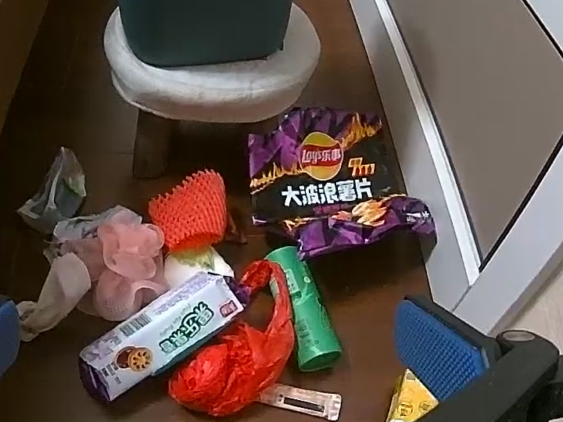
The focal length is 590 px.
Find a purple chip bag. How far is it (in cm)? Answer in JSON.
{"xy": [332, 187], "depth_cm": 72.7}
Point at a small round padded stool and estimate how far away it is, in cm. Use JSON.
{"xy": [211, 78], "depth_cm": 66.2}
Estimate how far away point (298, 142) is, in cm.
73.4
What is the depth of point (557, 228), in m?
0.406
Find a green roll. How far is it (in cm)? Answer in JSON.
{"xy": [305, 309], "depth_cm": 59.7}
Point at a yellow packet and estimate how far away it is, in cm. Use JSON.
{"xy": [410, 402], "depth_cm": 52.1}
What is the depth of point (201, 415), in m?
0.550
